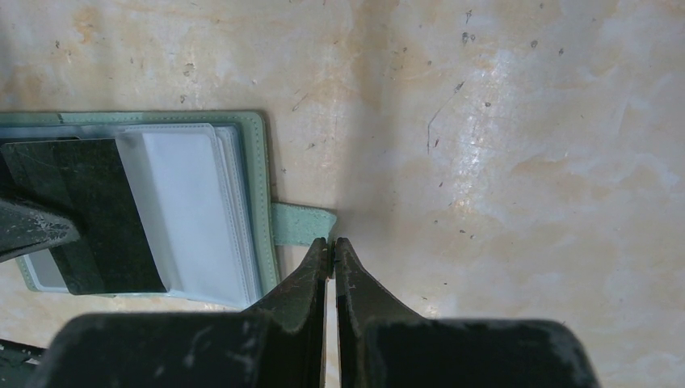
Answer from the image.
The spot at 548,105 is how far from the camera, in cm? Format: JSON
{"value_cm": 13.4}

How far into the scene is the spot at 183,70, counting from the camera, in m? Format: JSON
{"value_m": 0.150}

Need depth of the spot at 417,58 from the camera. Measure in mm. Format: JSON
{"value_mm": 135}

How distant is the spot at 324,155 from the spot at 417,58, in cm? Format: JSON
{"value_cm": 5.5}

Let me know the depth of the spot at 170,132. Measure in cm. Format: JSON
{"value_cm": 15.0}

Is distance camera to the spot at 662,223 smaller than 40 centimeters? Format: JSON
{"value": true}

